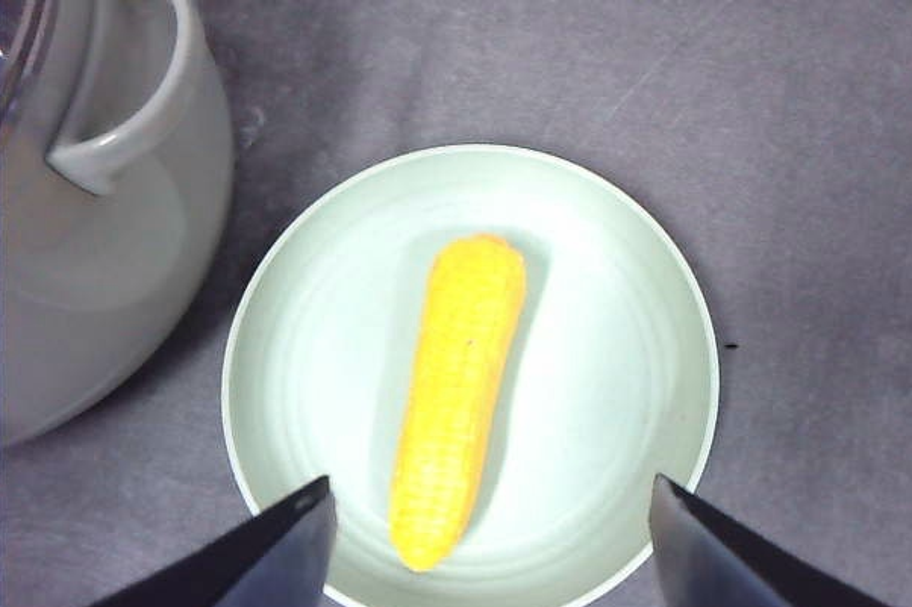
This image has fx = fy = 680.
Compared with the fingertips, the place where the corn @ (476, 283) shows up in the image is higher.
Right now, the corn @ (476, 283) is 5.7 inches from the gripper tips.
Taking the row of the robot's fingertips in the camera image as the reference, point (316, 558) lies below it.
